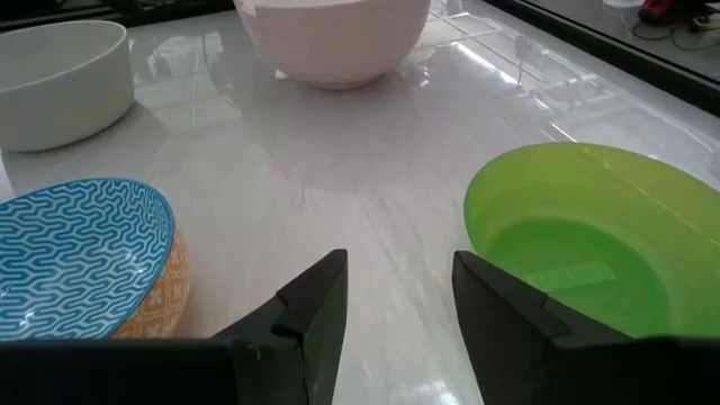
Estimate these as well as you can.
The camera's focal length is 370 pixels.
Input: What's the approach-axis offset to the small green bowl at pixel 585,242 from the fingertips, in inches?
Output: Close to 4 inches.
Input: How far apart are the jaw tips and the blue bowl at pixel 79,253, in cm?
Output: Distance is 19 centimetres.
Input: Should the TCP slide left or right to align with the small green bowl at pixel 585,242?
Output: My answer: right.
